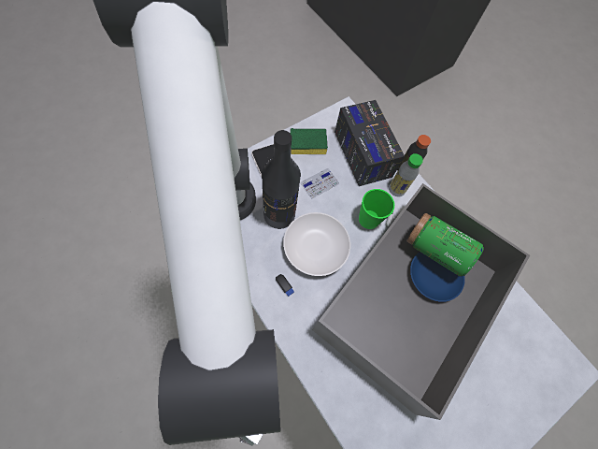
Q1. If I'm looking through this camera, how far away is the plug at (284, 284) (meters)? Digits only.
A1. 0.805

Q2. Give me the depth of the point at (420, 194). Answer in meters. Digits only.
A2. 0.826

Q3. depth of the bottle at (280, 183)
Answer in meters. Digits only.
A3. 0.685

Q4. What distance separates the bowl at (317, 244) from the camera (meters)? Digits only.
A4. 0.853

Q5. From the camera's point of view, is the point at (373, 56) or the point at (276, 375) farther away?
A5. point at (373, 56)

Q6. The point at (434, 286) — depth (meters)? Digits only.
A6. 0.829

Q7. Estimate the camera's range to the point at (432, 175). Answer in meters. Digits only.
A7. 1.864

